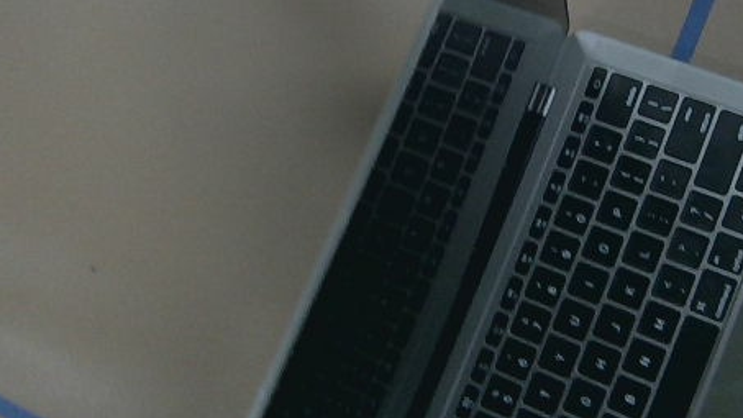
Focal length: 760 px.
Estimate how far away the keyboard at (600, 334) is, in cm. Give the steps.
Physical size ≈ 9.9 cm
Opposite edges: (501, 295), (701, 375)
Size in the image = √((701 - 501)² + (375 - 295)²) = 215 px
Depth = focal length · physical size / size in the image = 760 · 9.9 / 215 = 35.0 cm
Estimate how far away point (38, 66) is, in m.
0.410
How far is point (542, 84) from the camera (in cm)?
36.0
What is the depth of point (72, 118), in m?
0.404
